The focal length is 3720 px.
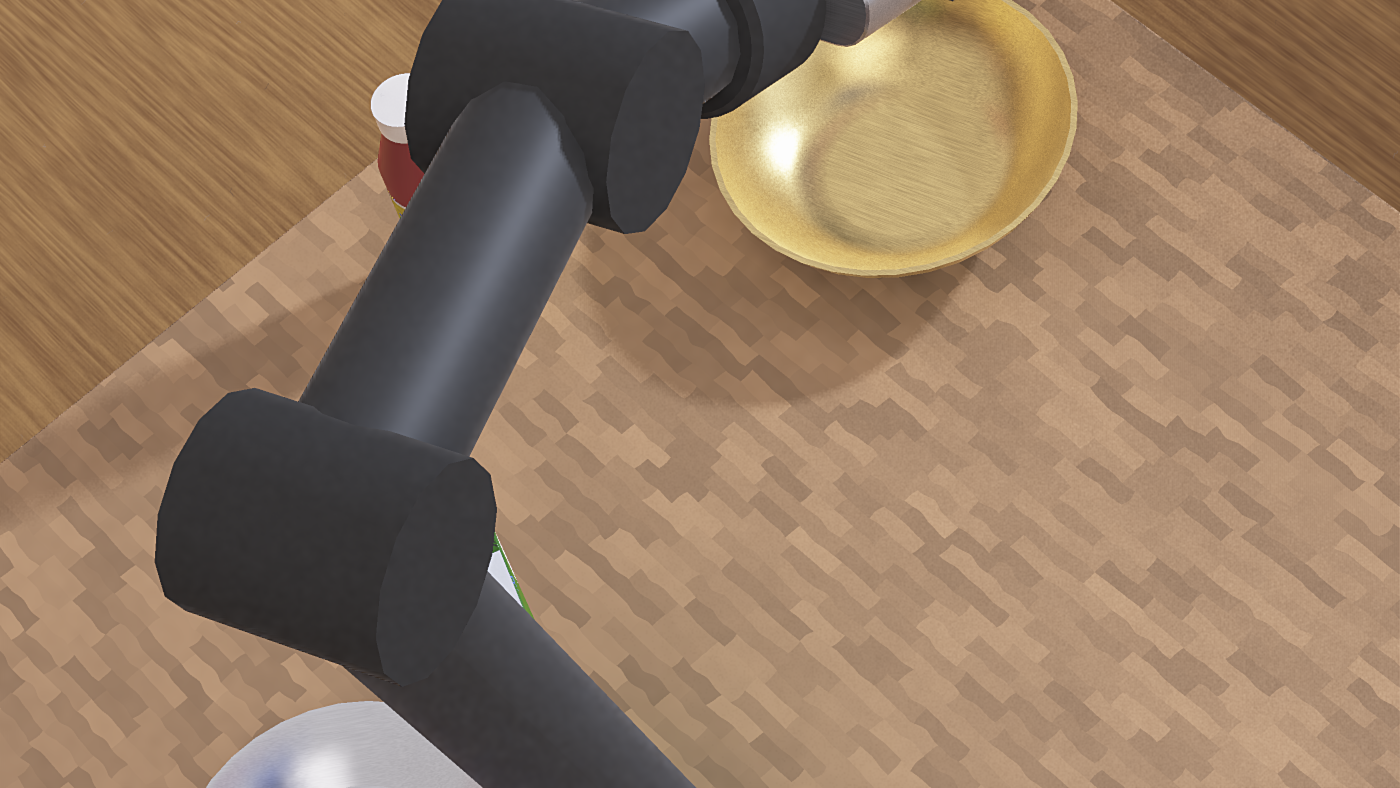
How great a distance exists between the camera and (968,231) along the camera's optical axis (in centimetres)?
175.9

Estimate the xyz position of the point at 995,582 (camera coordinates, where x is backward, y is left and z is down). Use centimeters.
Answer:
(-166.5, -13.2, 8.4)

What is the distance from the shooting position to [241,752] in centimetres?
166.5

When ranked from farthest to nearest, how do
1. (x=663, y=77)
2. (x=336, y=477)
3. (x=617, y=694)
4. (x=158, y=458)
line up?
1. (x=158, y=458)
2. (x=617, y=694)
3. (x=663, y=77)
4. (x=336, y=477)

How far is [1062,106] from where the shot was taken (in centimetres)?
175.3

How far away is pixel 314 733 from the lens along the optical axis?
1.668 metres

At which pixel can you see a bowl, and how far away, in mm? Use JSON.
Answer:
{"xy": [903, 141], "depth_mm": 1798}

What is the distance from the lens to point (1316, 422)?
1.679 m

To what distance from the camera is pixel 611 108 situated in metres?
1.175

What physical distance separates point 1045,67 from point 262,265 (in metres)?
0.396

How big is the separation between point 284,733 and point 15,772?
0.134 meters

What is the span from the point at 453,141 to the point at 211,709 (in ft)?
1.939

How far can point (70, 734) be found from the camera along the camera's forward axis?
171.0 cm

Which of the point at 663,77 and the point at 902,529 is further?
the point at 902,529

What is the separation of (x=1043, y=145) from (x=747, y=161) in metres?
0.142

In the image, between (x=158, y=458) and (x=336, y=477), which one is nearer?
(x=336, y=477)

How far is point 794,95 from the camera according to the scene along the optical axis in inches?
71.17

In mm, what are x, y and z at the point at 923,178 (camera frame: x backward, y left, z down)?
(-1784, -107, -103)
